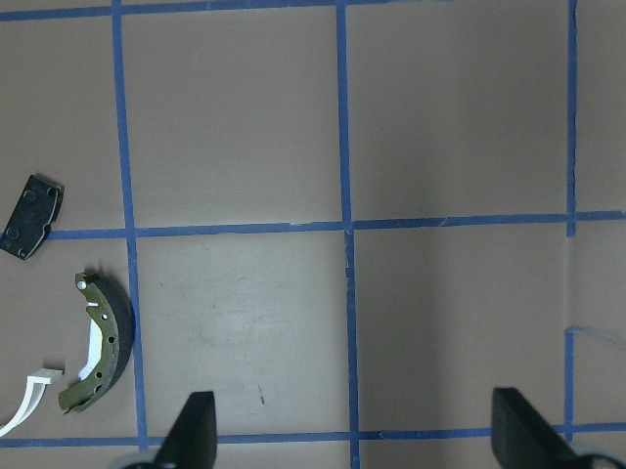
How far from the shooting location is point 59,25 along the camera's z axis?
484 mm

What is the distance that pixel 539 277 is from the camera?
19.53 inches

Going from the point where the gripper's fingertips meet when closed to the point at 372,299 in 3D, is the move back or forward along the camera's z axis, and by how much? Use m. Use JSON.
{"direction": "forward", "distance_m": 0.340}

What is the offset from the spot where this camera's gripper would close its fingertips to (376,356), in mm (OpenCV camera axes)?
(55, 76, 344)

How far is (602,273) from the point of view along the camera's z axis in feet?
1.624

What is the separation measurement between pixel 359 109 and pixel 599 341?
1.205 ft

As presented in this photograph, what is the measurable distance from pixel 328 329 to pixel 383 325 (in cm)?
6.2

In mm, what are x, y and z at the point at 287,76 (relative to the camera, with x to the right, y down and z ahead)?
(-30, -171, 484)

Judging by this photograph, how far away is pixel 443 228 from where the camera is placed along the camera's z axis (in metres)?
0.493

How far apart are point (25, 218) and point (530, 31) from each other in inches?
22.63

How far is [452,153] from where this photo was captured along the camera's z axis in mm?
488

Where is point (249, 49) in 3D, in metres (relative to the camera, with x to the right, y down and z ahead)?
(-0.070, -0.199, 0.483)

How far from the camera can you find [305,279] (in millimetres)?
500

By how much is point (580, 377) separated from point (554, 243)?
0.505ft

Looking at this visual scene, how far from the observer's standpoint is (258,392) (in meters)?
0.510

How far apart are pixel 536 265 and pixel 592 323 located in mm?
91

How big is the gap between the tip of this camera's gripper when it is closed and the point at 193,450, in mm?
60

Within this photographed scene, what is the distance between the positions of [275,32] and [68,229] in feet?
1.018

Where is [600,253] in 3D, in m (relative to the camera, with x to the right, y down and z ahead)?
(0.310, 0.019, 0.494)

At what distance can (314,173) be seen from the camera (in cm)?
49.1

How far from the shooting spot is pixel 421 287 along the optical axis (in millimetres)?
498

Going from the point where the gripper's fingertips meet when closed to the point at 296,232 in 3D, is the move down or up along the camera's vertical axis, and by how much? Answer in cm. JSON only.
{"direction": "up", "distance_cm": 6.2}
